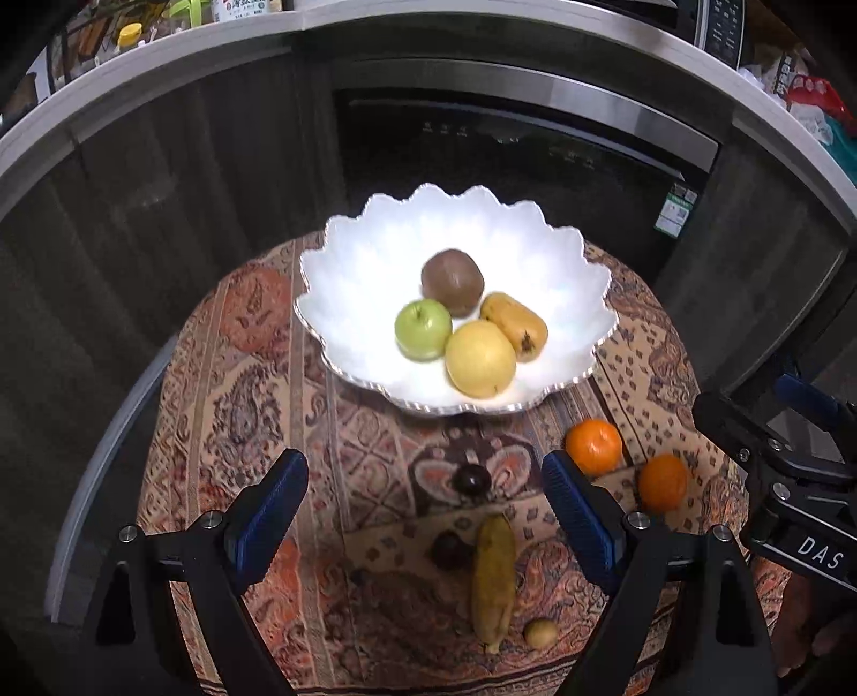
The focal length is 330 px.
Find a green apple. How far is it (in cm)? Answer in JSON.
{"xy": [422, 328], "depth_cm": 26.3}
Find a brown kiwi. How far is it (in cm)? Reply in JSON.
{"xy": [453, 281], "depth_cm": 28.8}
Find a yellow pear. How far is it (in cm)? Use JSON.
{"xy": [480, 358], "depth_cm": 23.6}
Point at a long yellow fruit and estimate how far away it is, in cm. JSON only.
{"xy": [493, 580], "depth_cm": 17.4}
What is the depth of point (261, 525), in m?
0.072
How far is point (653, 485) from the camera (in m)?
0.196
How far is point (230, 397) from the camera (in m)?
0.272
